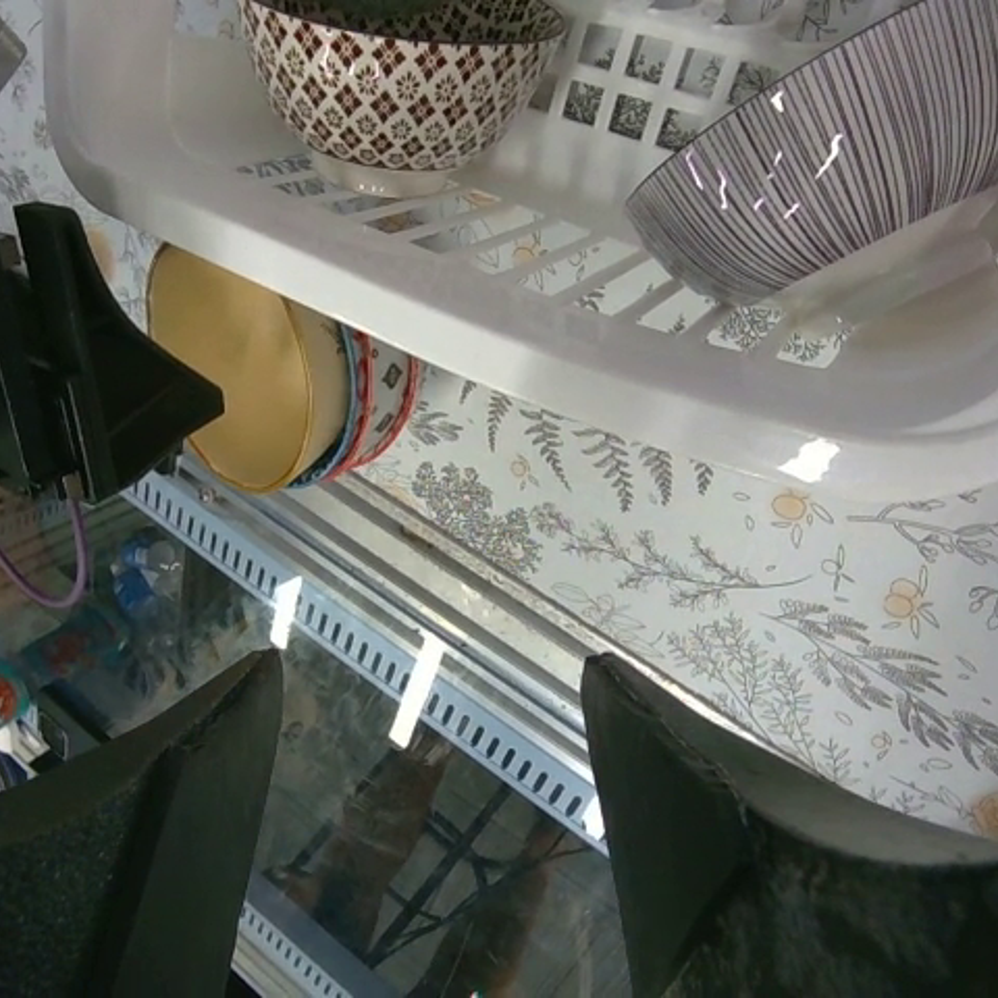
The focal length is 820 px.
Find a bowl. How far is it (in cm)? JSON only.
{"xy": [394, 102], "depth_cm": 25.4}
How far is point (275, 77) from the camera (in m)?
0.263
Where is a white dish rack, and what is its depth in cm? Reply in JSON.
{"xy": [514, 279], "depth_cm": 25.7}
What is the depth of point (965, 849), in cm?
4.4
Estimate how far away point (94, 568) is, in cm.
65.7
